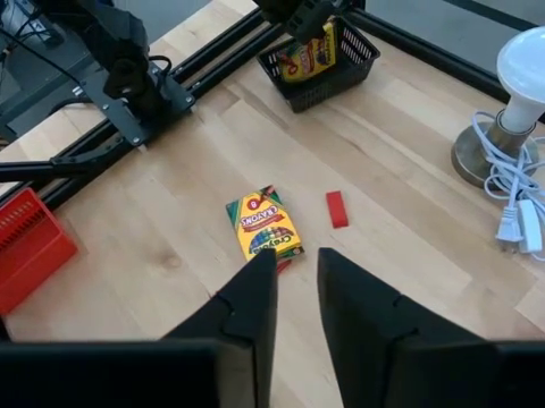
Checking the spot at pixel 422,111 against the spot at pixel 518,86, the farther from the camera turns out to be the spot at pixel 422,111.
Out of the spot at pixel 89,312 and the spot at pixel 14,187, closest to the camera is the spot at pixel 89,312.
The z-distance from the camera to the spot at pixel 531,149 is 472 mm.
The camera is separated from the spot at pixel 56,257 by 494 mm.
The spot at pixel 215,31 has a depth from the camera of 694 mm.
